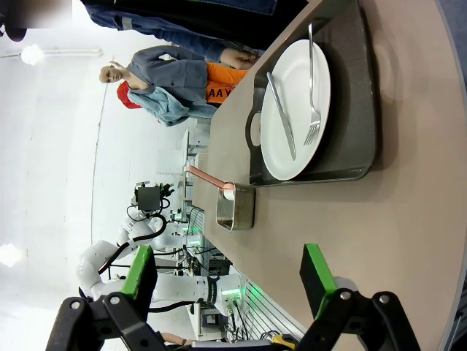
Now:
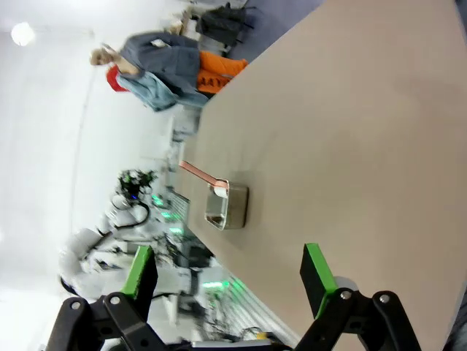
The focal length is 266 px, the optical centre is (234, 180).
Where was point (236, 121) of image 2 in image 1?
[242, 125]
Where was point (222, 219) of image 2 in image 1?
[232, 222]
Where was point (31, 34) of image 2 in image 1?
[40, 55]
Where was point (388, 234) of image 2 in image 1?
[387, 216]
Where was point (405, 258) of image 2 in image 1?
[406, 239]
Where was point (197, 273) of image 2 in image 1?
[215, 281]
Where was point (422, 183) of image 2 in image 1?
[416, 158]
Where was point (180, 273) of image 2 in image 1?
[197, 281]
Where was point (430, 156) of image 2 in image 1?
[421, 129]
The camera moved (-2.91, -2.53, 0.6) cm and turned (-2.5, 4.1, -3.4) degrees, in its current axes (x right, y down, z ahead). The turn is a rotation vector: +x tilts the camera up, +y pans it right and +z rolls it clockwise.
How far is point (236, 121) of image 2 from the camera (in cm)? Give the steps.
Match in image 1: (242, 125)
Lens distortion: small
With the camera's turn undone = (242, 125) rotated by (2.5, -4.1, 3.4) degrees = (227, 113)
Disparity in x = 227 − 236 = -9 px, too small to triangulate
Depth ≈ 78.4 cm
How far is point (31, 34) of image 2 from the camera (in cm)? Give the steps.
Match in image 1: (40, 55)
Lens distortion: too large to triangulate
Depth ≈ 321.4 cm
